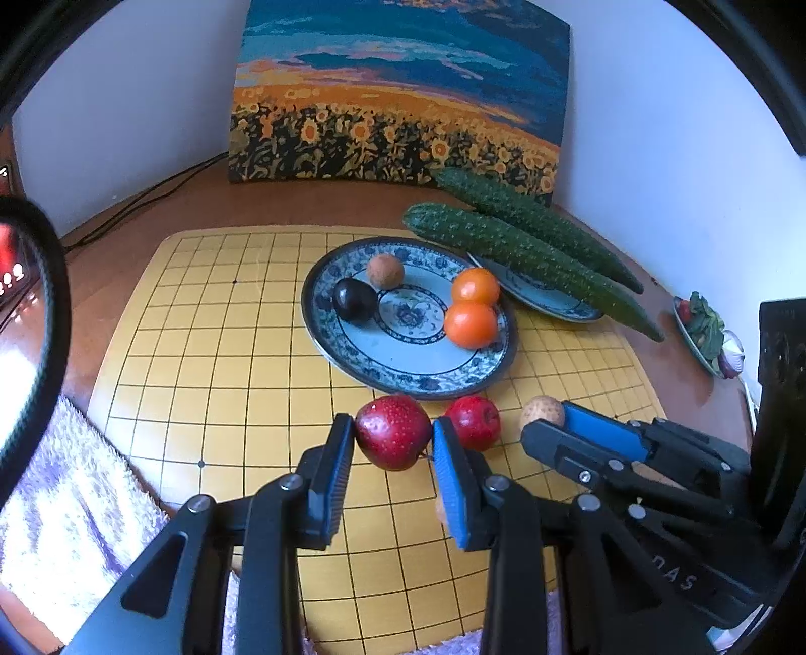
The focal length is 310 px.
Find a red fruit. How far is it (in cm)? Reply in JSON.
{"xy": [393, 426], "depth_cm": 10.9}
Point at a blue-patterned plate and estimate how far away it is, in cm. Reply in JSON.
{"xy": [401, 351], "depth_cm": 18.8}
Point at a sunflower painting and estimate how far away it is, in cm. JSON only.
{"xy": [351, 89], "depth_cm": 28.1}
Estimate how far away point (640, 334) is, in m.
0.28
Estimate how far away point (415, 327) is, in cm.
20.2
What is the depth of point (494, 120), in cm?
33.7
